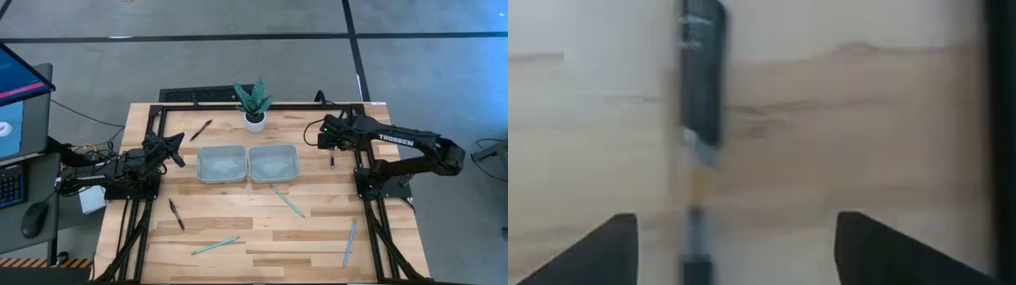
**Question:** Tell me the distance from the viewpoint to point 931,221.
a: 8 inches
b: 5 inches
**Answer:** a: 8 inches

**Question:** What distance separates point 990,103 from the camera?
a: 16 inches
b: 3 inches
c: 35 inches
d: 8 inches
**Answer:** d: 8 inches

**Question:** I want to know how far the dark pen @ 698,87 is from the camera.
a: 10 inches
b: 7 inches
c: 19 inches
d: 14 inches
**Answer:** b: 7 inches

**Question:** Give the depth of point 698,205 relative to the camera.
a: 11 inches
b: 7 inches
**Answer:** b: 7 inches

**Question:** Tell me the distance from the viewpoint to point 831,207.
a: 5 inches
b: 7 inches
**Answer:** b: 7 inches

